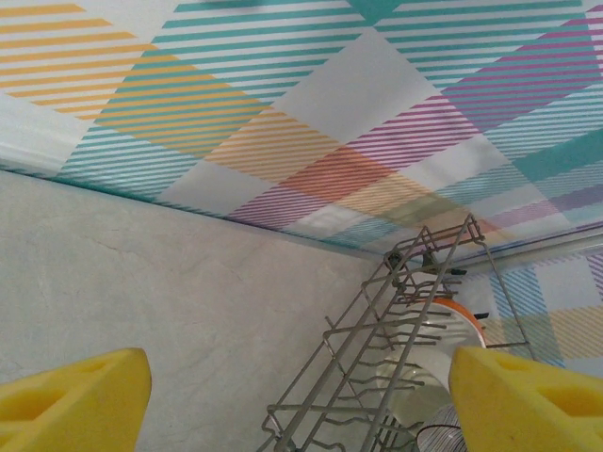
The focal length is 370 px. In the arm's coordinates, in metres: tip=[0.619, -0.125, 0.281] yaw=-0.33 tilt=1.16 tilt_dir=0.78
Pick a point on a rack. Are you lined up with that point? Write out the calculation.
Rack: pixel (350, 350)
Going straight down, the gripper lands at: (27, 408)
Gap right in the image ≈ 0.357 m
Gap up in the image ≈ 0.084 m
Image right, in the arm's axes = (cos(yaw), sin(yaw)) = (cos(-0.33), sin(-0.33)) = (0.946, -0.324)
Image up, in the arm's axes = (-sin(yaw), cos(yaw)) = (0.324, 0.946)
Move = gap right * image right + gap up * image up = 0.357 * (0.946, -0.324) + 0.084 * (0.324, 0.946) = (0.365, -0.036) m
Goal = tip + move = (0.619, -0.125) + (0.365, -0.036) = (0.984, -0.161) m
Distance to move = sqrt(0.365^2 + (-0.036)^2) = 0.367 m
Lined up (within 0.02 m)? 0.367 >= 0.02, so no
